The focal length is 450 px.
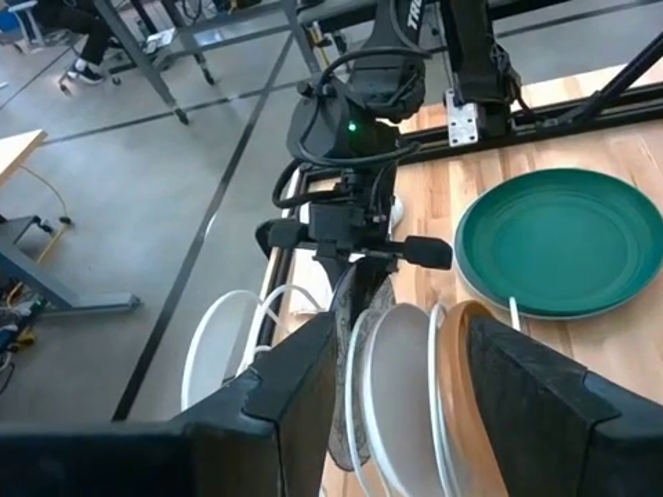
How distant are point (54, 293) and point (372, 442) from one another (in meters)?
2.218

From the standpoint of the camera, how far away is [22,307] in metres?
2.344

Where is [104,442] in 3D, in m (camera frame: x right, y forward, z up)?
(-0.017, 0.035, -0.015)

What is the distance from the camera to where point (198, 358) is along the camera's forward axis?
38.9 centimetres

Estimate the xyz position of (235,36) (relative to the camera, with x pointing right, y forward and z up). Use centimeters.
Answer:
(-67.8, 325.4, 151.5)

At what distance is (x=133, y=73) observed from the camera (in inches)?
172.14

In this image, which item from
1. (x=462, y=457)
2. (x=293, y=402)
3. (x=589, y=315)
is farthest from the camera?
(x=589, y=315)

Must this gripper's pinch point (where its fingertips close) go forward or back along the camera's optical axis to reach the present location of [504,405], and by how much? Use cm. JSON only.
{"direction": "back", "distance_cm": 2.8}

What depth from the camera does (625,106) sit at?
0.720 m

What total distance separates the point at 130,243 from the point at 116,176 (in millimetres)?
823

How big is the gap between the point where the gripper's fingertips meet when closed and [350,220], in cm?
28.6

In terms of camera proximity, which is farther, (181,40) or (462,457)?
(181,40)

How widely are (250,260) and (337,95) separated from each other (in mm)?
1806

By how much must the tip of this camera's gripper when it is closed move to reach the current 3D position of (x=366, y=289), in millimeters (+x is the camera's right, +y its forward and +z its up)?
(18, 332, -20)

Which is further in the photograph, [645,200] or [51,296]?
[51,296]

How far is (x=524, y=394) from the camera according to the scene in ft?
0.239

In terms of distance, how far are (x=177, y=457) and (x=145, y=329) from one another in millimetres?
2221

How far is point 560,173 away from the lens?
2.123 ft

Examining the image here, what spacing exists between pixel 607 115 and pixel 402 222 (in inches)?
15.45

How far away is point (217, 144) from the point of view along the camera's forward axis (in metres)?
2.969

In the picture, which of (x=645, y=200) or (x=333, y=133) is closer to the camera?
(x=333, y=133)

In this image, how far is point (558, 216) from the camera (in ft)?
2.046

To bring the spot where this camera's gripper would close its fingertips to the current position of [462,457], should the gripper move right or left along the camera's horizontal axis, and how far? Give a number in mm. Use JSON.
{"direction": "right", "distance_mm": 91}

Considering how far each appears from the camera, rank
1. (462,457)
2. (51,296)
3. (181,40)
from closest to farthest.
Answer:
(462,457)
(51,296)
(181,40)

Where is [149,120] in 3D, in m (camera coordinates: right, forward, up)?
(-1.390, 3.550, 0.984)

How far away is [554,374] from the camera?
7.0 centimetres

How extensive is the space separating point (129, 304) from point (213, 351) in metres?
1.937
